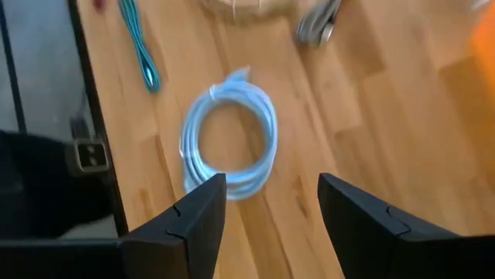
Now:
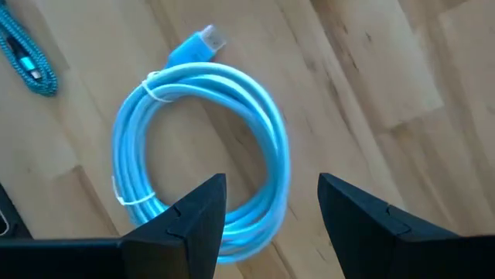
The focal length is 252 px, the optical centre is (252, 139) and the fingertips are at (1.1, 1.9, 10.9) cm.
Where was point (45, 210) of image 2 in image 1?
[128, 159]
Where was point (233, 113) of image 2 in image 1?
[253, 117]
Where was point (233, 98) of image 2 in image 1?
[255, 105]
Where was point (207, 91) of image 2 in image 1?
[242, 100]
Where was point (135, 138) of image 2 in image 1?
[198, 121]
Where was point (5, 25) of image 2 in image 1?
[142, 51]
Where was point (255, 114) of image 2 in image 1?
[264, 116]
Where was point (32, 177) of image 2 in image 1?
[127, 139]
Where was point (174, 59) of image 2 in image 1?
[227, 80]
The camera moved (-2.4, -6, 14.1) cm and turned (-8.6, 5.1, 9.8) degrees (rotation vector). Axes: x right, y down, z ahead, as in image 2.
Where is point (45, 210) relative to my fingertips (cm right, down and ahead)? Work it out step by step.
Same point in image 1: (128, 159)
Lens distortion: small
With the camera's turn undone = (128, 159) rotated by (8.6, -5.1, -9.8) degrees = (102, 145)
Disparity in y = 145 − 210 = -65 px
Pixels from centre = 145 − 139 = 6 px
Depth = (focal length × move down − pixels from centre × move ahead) / disparity = (252 × (-6) − 6 × 14.1) / (-65) = (-1512 − 84.6) / (-65) = -1596.6 / (-65) = 24.6 cm
Right of the camera ≈ -20.6 cm
Down from the camera ≈ 7.0 cm
Offset = (right, down, depth) − fingertips = (-20.6, 7.0, 24.6) − (1.1, 1.9, 10.9) = (-21.7, 5.1, 13.7) cm
Would the fingertips close on that exact spot? no
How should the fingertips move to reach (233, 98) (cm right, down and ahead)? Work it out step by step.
Same point in image 1: (255, 105)
Lens distortion: small
With the camera's turn undone = (255, 105) rotated by (8.6, -5.1, -9.8) degrees = (223, 67)
Disparity in y = 67 − 98 = -31 px
Pixels from centre = 67 − 139 = -72 px
Depth = (focal length × move down − pixels from centre × move ahead) / disparity = (252 × (-6) − (-72) × 14.1) / (-31) = (-1512 − (-1015.2)) / (-31) = -496.8 / (-31) = 16.0 cm
Right of the camera = (x − centre x) × depth / focal length = (233 − 252) × 16.0 / 252 = -1.2 cm
Down from the camera = (y − centre y) × depth / focal length = (98 − 139) × 16.0 / 252 = -2.6 cm
Offset = (right, down, depth) − fingertips = (-1.2, -2.6, 16.0) − (1.1, 1.9, 10.9) = (-2.3, -4.5, 5.1) cm
Would the fingertips close on that exact spot? no
